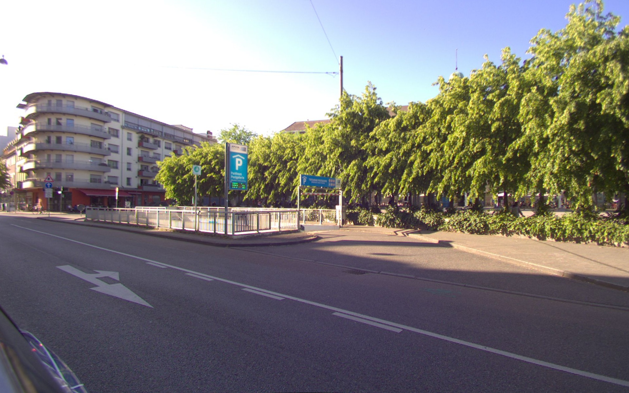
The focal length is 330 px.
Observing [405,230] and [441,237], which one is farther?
[405,230]

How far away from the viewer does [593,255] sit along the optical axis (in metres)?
9.02

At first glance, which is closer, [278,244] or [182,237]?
[278,244]

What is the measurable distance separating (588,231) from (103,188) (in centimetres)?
6279

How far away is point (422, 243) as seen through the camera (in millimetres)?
12469

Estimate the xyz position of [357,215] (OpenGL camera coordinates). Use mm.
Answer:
(3057, -1217, -20883)

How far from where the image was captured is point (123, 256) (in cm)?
933

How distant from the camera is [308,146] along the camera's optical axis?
24209mm

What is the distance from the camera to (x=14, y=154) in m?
67.6

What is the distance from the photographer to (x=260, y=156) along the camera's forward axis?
28726 millimetres

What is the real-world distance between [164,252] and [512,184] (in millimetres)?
13603

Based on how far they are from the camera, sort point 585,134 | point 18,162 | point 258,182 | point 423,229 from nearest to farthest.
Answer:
point 585,134
point 423,229
point 258,182
point 18,162

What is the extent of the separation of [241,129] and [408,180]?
46193mm

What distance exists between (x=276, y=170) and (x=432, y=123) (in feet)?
47.7

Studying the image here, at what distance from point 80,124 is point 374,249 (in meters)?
59.2

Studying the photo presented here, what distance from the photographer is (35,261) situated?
329 inches

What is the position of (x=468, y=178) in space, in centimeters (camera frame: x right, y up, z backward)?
(705, 71, -1452)

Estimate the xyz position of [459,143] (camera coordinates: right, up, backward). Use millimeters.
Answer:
(6344, 2119, -13811)

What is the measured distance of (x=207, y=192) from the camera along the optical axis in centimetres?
3449

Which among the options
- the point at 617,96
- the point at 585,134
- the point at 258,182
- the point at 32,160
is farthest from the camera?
the point at 32,160

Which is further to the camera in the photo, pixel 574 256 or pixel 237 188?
pixel 237 188

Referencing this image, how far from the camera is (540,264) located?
308 inches

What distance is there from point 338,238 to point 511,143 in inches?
307
